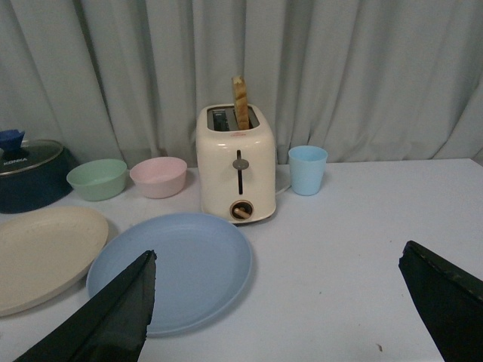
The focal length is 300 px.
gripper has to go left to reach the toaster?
Yes

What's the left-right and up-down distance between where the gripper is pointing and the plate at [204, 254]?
Left 6.8 cm, down 26.0 cm

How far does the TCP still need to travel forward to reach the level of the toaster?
33.8 cm

